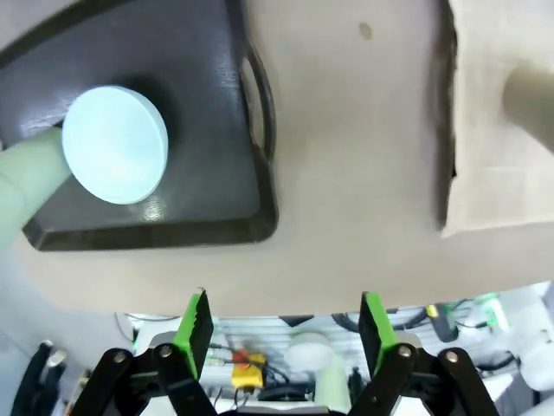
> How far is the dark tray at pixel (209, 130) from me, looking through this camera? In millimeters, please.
296
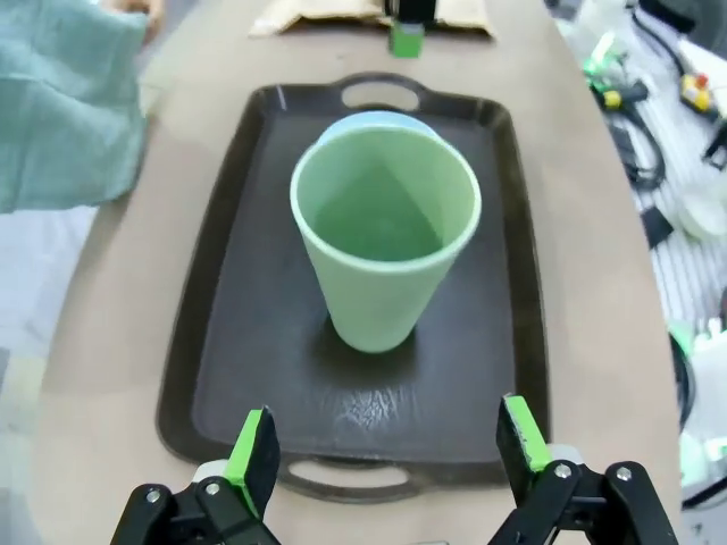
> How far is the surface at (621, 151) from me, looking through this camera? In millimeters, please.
616
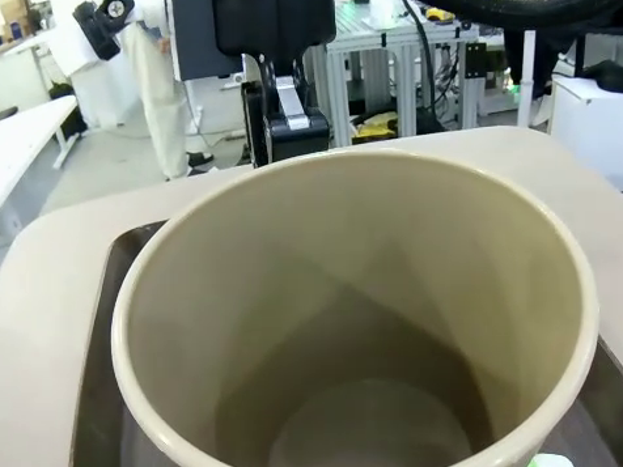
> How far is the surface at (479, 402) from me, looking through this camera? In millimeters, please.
131
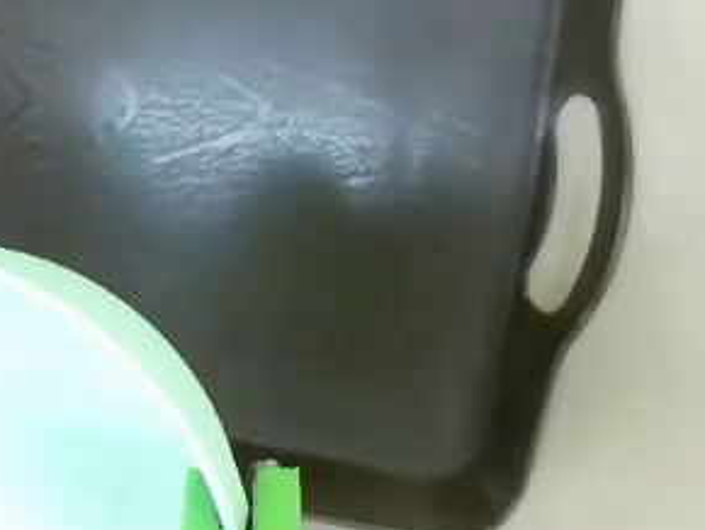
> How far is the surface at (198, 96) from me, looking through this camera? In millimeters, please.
355
